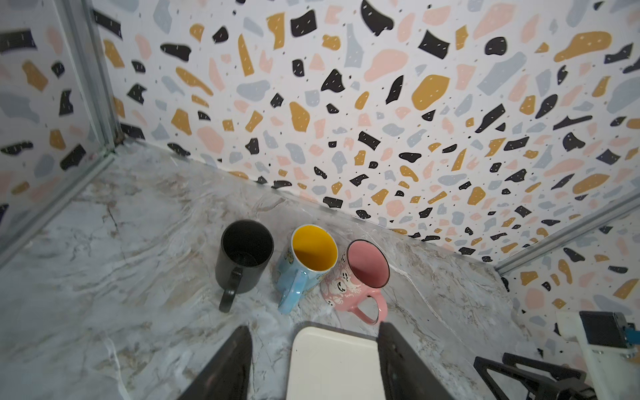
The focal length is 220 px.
Query: How far forward must the end effector still travel before its fingertips come level with the black mug near (x=244, y=256)?
Result: 286 millimeters
Query: Could you tell me how far to the left or right the black mug near (x=244, y=256) is from the fingers?
Result: left by 131 millimeters
